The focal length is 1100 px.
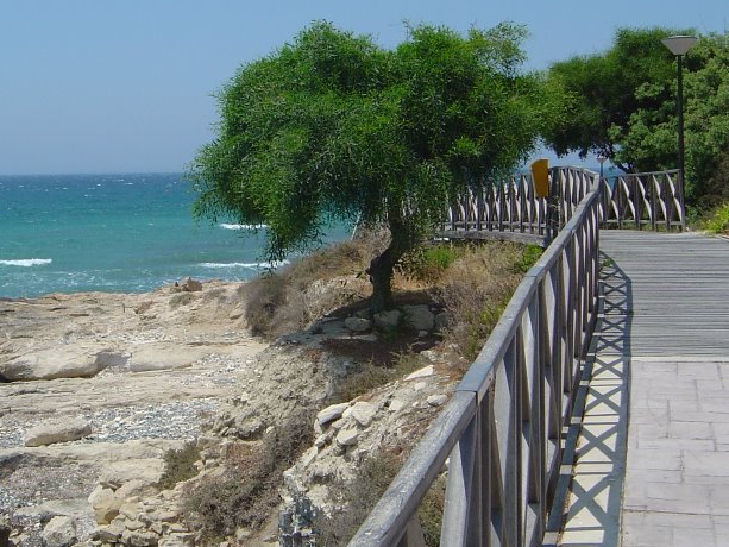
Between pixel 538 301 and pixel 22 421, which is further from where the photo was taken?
pixel 22 421

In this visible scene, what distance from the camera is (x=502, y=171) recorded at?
18433 millimetres

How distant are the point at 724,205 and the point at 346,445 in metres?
13.9

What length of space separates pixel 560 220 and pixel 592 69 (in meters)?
14.4

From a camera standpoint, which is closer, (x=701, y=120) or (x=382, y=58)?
(x=382, y=58)

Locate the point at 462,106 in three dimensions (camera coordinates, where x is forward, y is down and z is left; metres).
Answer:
(17.73, -2.67, -1.55)

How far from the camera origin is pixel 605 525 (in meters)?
5.32

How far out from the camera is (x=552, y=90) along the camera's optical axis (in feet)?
65.0

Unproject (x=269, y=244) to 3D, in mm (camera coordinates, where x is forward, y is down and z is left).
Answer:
(19076, -509, 1661)

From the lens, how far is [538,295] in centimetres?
554

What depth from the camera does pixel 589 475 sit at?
6069mm

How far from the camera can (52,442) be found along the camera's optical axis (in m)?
17.9

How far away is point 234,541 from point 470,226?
13545 mm

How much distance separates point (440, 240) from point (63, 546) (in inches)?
501

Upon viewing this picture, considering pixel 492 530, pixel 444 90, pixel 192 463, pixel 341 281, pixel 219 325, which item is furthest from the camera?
pixel 219 325

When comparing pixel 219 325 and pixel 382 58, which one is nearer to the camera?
pixel 382 58

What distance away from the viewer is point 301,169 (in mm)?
16231

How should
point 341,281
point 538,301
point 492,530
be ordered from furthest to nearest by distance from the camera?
point 341,281
point 538,301
point 492,530

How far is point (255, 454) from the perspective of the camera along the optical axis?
1409cm

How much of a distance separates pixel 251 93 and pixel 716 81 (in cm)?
1391

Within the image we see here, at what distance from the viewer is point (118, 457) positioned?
16748 mm

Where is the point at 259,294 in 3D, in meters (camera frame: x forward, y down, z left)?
(25.41, 0.48, 2.44)

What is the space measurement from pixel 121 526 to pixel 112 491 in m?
1.75
